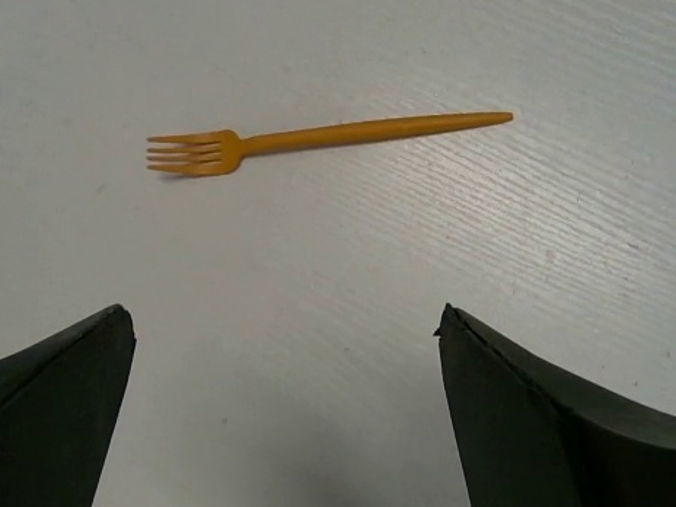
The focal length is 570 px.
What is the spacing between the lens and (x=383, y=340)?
0.266m

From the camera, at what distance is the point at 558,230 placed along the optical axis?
253 mm

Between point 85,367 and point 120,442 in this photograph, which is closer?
point 85,367

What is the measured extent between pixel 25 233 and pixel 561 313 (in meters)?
0.289

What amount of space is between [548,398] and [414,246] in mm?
180

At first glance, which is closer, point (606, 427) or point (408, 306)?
point (606, 427)

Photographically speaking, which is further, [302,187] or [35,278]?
[35,278]

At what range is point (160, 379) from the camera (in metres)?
0.291

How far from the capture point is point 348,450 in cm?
26.5

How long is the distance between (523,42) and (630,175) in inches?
3.00

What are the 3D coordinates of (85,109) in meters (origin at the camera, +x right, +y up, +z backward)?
(-0.145, 0.082, -0.319)

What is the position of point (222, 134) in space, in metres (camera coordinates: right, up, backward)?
(-0.060, 0.061, -0.293)

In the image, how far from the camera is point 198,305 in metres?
0.290

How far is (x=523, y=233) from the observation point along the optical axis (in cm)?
25.7

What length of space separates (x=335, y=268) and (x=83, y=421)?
0.171m

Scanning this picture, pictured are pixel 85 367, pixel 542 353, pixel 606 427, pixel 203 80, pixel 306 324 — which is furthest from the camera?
pixel 203 80

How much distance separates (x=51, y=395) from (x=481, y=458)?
8.4 centimetres

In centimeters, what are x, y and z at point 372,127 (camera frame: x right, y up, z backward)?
(1.6, 6.0, -27.3)

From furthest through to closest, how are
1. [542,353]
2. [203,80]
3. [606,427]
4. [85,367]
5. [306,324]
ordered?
[203,80] > [306,324] > [542,353] > [85,367] > [606,427]

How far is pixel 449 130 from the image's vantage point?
26.8 cm

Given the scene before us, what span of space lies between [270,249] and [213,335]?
5.3 centimetres

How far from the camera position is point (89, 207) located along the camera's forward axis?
0.312m

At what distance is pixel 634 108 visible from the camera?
0.251m
